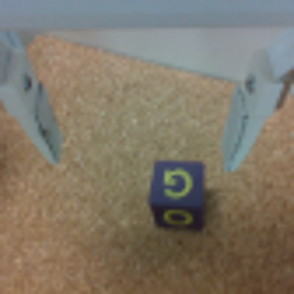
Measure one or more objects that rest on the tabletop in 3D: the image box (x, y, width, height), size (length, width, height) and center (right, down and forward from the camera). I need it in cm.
purple letter cube: [150, 161, 53, 70]; [3.4, 3.3, 3.6]; [2.1, 3.4, 25.0] cm

